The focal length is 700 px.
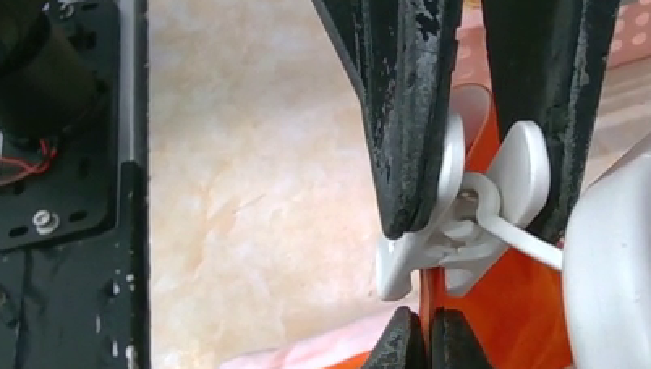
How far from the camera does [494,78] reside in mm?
126

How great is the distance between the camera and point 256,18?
0.51 m

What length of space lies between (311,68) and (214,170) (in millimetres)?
91

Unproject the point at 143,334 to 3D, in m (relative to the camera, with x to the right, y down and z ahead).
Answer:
(-0.095, 0.081, 0.392)

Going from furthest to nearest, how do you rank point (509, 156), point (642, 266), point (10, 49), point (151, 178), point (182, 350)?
point (151, 178)
point (10, 49)
point (182, 350)
point (509, 156)
point (642, 266)

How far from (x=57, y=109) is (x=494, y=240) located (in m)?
0.39

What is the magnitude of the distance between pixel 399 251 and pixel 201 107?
0.37 m

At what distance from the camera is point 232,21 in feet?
1.67

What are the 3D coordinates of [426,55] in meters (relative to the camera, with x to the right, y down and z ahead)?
(0.014, -0.017, 0.094)

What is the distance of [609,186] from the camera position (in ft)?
0.30

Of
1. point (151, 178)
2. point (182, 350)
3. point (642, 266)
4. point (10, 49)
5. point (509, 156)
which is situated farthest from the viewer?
point (151, 178)

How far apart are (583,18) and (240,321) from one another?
1.008 ft

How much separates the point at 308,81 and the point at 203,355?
184 millimetres

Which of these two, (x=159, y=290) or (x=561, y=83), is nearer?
(x=561, y=83)

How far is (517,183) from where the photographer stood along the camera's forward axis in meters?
0.10

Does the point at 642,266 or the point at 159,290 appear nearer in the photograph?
the point at 642,266

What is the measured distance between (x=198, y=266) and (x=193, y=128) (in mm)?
100

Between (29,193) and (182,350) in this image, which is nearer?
(182,350)

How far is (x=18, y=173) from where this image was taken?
1.514ft

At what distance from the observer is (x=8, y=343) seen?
401 millimetres

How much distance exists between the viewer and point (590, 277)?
82mm

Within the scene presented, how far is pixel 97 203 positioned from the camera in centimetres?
43.4

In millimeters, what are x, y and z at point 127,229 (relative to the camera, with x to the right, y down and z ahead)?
(-111, 26, 429)
